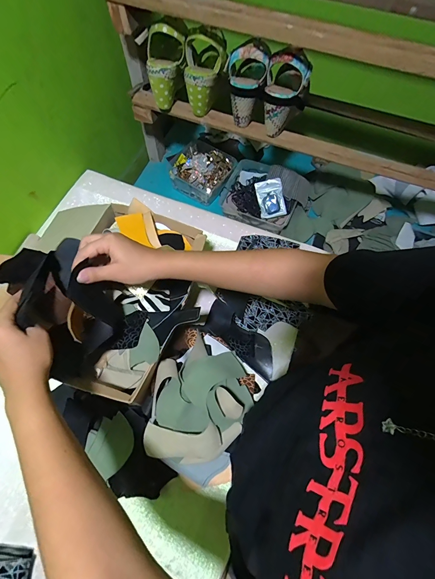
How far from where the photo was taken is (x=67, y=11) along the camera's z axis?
52.3cm

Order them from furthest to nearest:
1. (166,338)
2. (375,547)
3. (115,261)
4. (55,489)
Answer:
(166,338)
(115,261)
(55,489)
(375,547)

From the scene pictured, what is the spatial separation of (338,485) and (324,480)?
0.037ft

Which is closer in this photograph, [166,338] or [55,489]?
[55,489]

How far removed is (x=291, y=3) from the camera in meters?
0.551

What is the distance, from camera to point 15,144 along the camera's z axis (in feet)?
1.707

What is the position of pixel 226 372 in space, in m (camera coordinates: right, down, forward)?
(0.016, 0.138, 0.481)

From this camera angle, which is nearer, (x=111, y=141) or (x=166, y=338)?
(x=166, y=338)

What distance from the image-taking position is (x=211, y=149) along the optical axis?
86.1 centimetres

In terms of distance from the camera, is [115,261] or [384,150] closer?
[115,261]

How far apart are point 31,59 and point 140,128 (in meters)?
0.350

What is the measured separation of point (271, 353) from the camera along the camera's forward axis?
1.840 feet

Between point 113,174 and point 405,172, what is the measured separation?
2.301 feet

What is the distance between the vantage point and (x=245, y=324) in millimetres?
583

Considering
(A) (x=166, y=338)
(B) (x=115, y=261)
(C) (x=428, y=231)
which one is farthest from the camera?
(C) (x=428, y=231)

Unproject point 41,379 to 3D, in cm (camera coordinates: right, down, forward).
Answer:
(-18.9, 9.7, 31.2)

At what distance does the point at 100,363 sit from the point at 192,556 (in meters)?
0.325

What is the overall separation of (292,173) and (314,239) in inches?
7.62

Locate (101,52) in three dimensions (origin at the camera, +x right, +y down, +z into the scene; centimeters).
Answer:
(-24.7, -50.6, 61.9)

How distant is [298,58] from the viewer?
0.513 meters

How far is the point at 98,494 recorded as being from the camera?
26.2 cm

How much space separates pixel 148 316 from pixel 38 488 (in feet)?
0.898

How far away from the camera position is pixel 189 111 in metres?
0.650
